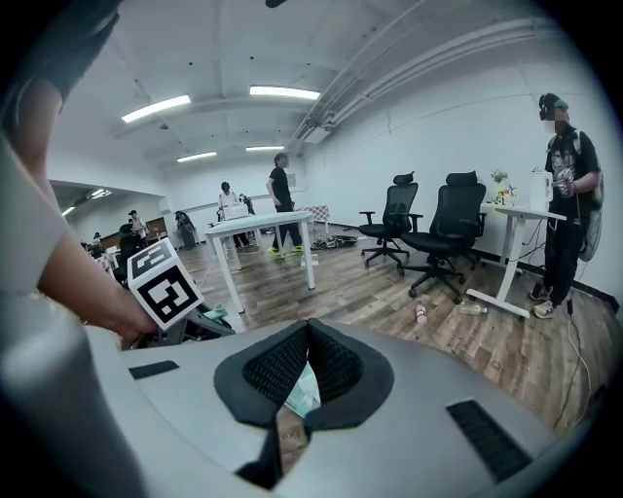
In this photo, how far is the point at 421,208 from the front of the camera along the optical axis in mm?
2194

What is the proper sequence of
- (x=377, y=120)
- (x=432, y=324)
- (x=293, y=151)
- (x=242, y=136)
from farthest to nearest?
(x=293, y=151), (x=242, y=136), (x=377, y=120), (x=432, y=324)

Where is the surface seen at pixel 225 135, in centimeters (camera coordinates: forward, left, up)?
(367.0, 265.4, 350.8)

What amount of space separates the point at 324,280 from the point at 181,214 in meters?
5.469

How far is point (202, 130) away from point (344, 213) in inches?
191.75

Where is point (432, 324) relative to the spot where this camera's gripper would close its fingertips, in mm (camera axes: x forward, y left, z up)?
(643, -839, -477)

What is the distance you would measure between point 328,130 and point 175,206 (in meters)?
5.872

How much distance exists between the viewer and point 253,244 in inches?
144.96

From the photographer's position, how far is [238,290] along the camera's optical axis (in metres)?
1.583

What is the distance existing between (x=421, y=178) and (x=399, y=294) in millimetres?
2137

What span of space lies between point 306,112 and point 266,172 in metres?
2.893

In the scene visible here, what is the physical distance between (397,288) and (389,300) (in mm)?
200

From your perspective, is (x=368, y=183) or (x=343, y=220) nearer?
(x=368, y=183)

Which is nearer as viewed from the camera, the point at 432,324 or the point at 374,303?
the point at 432,324

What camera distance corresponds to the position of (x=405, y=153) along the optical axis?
2147 mm

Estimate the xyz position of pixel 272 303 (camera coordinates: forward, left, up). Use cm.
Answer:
(128.1, 33.8, -53.5)

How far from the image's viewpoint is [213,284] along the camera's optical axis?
1762 millimetres

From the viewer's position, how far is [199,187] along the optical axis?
14.859ft

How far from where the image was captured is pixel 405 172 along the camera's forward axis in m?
2.281

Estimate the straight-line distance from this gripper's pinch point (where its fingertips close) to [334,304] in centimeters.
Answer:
116.5

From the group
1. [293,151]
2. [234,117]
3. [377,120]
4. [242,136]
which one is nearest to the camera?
[377,120]

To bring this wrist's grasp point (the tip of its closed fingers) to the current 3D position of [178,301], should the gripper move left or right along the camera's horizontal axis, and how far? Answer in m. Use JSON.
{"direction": "left", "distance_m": 0.143}

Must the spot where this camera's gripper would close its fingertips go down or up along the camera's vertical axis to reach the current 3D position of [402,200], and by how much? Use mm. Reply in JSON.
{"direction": "up", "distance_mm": 633}

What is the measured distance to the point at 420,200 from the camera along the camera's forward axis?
2.178 meters

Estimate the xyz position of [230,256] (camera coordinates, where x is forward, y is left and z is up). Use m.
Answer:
(2.889, 1.656, -0.221)

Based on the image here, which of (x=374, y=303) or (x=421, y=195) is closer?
(x=374, y=303)

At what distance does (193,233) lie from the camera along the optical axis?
457.8 centimetres
